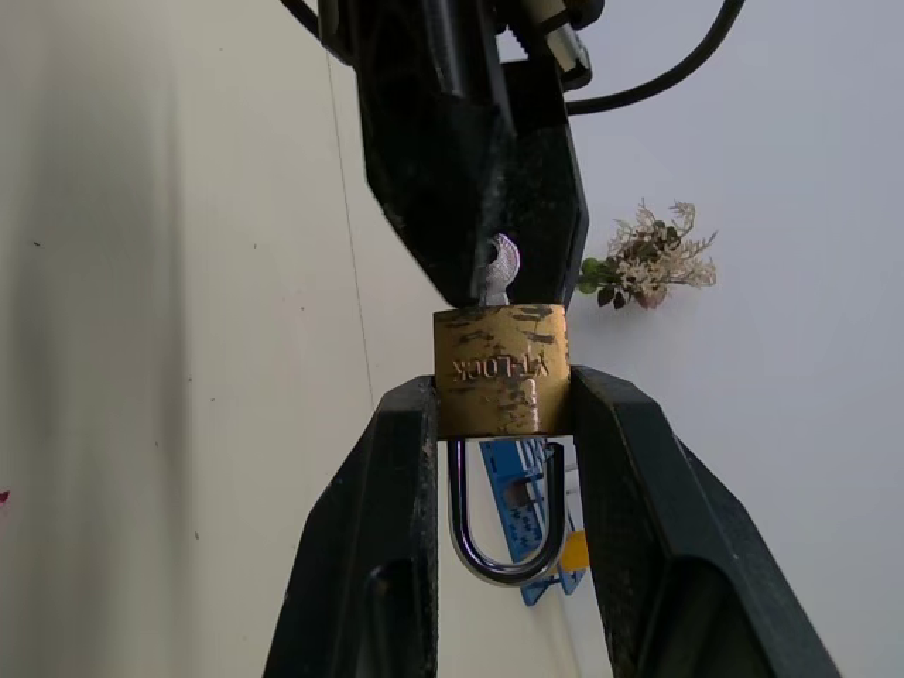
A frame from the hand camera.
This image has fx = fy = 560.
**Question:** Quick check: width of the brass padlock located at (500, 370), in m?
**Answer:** 0.024 m

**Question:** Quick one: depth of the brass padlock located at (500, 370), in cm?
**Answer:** 9.7 cm

